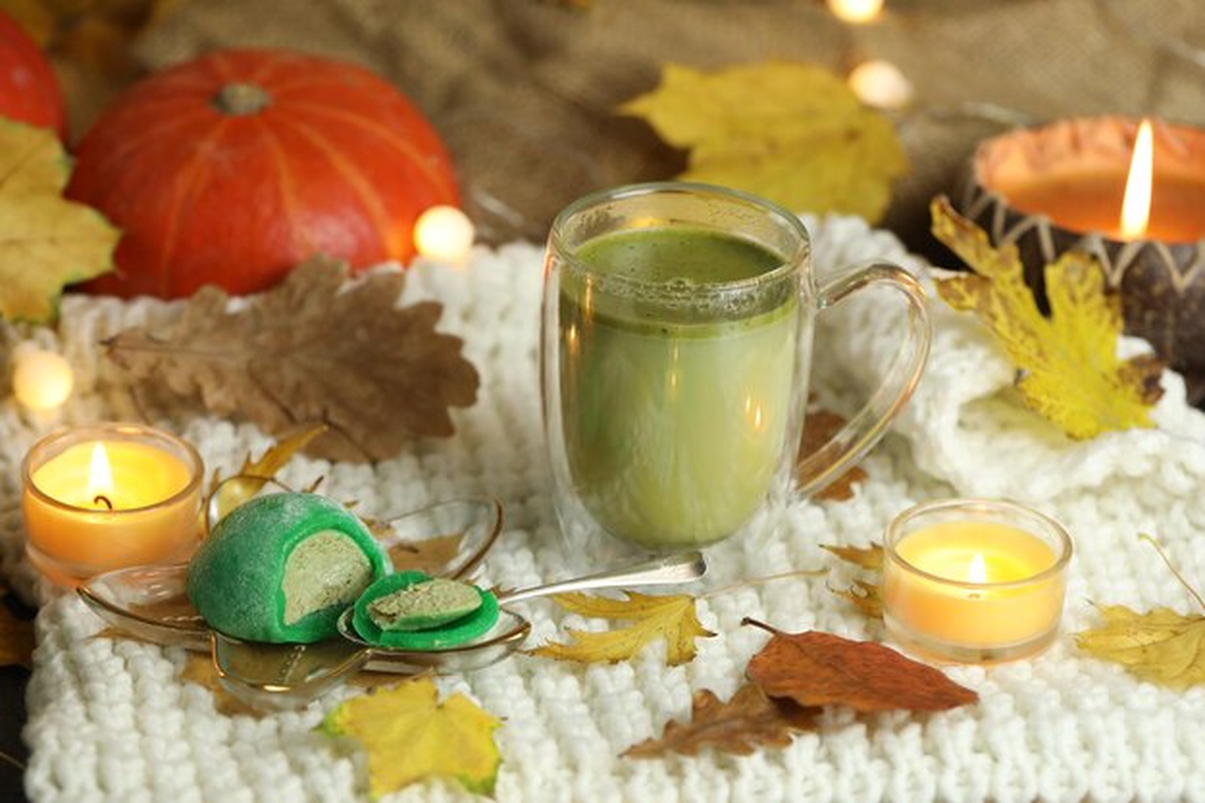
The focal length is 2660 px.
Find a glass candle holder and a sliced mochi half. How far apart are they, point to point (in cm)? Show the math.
Glass candle holder: pixel (974, 580), depth ≈ 73.9 cm
Sliced mochi half: pixel (283, 569), depth ≈ 71.1 cm
Offset across the image ≈ 18.9 cm
Depth offset = 73.9 − 71.1 = 2.8 cm
Total distance = √(offset across the image² + depth offset²) = √(18.9² + 2.8²) = 19.1 cm
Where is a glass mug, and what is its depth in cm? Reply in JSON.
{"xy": [692, 361], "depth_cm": 73.6}
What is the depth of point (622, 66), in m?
1.074
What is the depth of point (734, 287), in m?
0.729
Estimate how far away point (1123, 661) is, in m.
0.726
